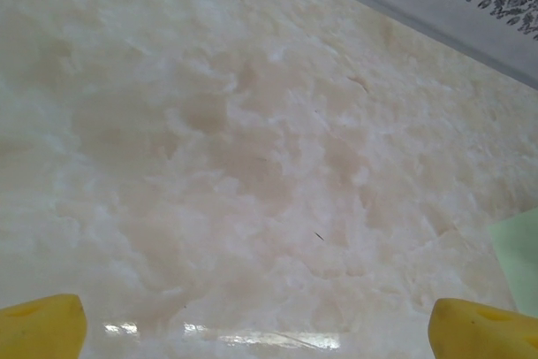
Measure the gap from the fingertips to the pale mint-green paper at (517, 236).
17.1in.
